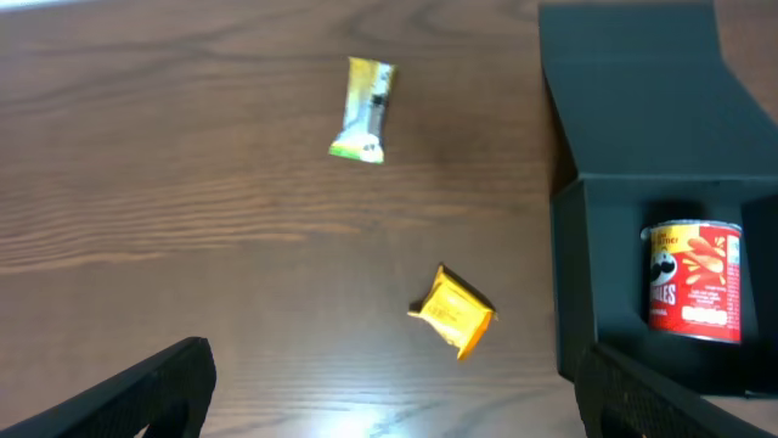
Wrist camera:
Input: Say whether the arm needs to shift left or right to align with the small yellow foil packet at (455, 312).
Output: For the small yellow foil packet at (455, 312), it's right.
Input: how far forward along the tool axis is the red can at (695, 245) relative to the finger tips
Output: About 22.8 cm along the axis.
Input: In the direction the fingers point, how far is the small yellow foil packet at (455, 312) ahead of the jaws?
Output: Close to 23.6 cm.
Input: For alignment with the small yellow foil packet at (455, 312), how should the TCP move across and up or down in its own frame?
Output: In the gripper's own frame, pointing the fingers straight at the small yellow foil packet at (455, 312) calls for a shift of 6.2 cm to the right and 17.8 cm down.
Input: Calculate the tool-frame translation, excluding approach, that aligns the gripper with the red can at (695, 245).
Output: In the gripper's own frame, pointing the fingers straight at the red can at (695, 245) calls for a shift of 26.7 cm to the right and 9.9 cm down.
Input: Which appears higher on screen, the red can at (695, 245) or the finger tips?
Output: The red can at (695, 245) is higher in the picture.
